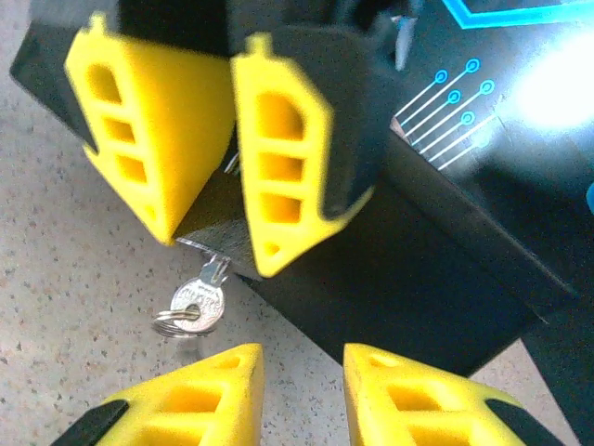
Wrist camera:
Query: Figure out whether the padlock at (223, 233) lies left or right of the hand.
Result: left
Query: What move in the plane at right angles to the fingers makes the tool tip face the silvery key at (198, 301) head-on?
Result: left: 32 mm / up: 3 mm
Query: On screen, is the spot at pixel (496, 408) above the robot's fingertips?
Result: nope
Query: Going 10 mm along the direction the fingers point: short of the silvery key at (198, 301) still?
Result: yep
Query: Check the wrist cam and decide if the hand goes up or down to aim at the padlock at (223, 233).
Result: up
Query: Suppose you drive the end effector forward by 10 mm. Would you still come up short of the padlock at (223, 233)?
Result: yep
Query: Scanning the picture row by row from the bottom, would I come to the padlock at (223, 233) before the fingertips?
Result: nope
